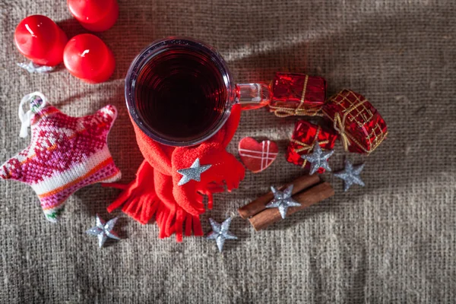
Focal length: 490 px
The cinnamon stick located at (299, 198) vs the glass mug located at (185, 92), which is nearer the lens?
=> The glass mug.
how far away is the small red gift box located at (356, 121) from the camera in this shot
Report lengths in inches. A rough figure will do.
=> Approximately 16 in.
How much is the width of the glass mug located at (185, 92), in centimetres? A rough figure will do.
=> Approximately 11 cm.
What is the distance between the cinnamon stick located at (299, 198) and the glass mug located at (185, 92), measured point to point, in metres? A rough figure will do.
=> Approximately 0.15 m.
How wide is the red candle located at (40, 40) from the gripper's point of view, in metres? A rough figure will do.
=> Approximately 0.05 m.
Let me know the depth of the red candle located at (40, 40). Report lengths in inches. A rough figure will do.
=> Approximately 16 in.
